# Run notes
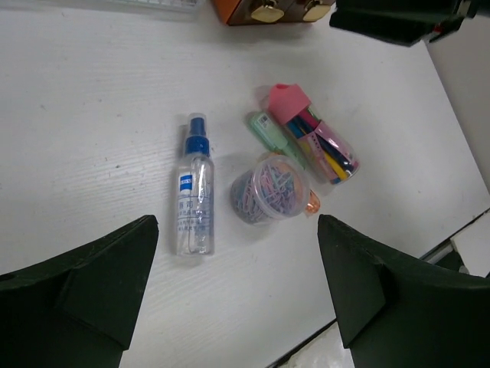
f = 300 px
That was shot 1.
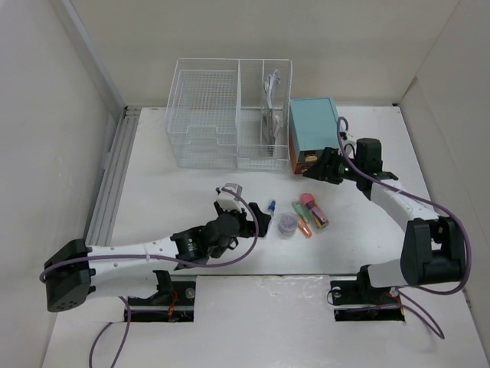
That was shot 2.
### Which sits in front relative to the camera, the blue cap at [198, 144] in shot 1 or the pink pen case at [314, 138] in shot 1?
blue cap

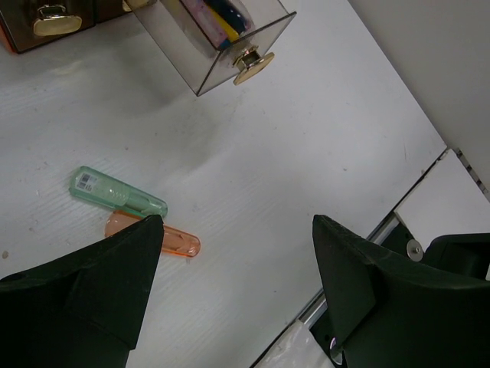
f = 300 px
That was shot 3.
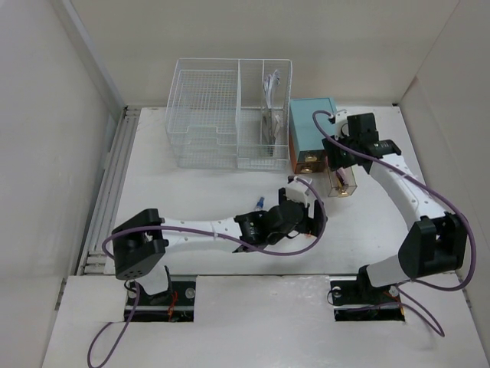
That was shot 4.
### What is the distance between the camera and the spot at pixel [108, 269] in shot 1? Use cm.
10.1

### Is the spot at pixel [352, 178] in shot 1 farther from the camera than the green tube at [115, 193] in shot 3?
yes

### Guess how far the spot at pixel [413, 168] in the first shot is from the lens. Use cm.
47.4

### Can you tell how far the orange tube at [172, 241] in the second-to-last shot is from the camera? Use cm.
27.4

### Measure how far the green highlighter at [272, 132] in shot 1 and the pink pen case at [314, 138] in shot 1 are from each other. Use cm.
4.7

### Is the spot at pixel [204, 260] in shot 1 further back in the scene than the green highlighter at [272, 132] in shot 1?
no

